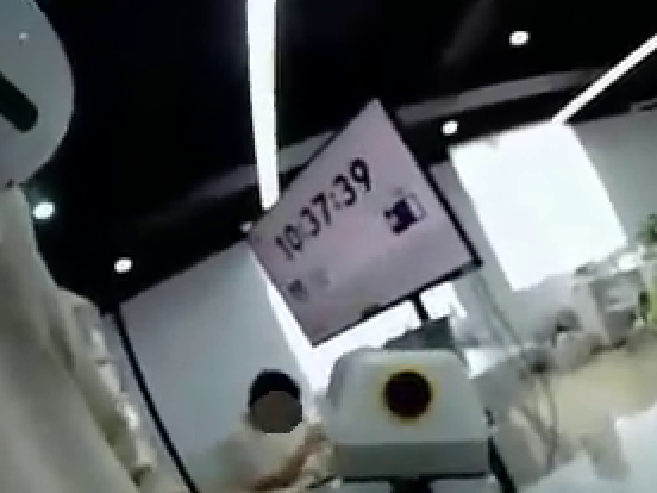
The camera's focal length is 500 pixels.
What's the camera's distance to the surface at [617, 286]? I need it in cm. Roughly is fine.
It's 421 centimeters away.
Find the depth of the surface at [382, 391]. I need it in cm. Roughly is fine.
Somewhere near 23 centimeters.
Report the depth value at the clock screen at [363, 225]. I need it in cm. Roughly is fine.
Close to 100 centimeters.
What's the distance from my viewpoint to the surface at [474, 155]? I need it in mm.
I'd estimate 5267 millimeters.
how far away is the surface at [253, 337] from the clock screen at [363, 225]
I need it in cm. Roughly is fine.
Just about 372 centimeters.
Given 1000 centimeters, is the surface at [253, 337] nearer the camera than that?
yes
